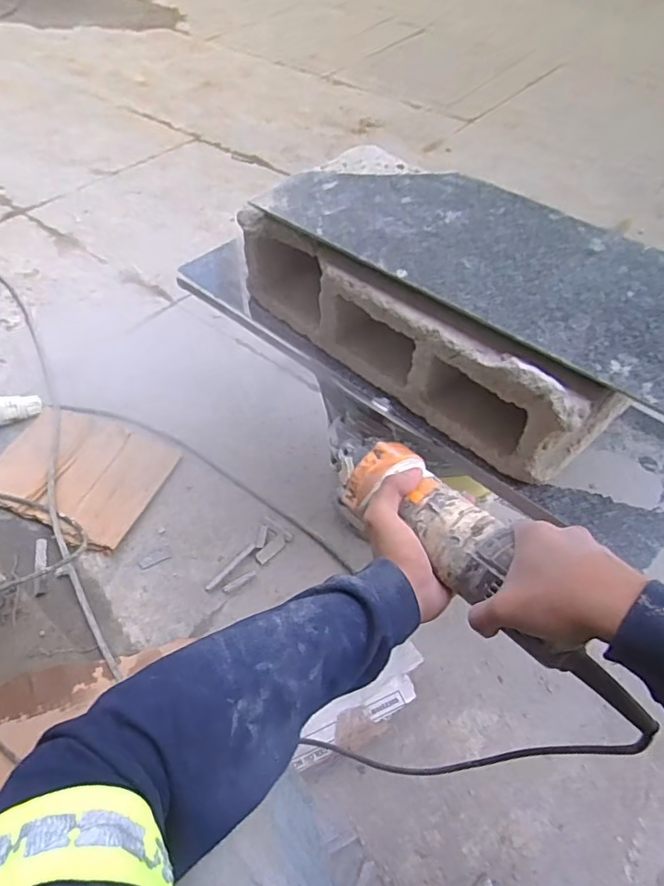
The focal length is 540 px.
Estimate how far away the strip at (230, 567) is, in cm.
80.4
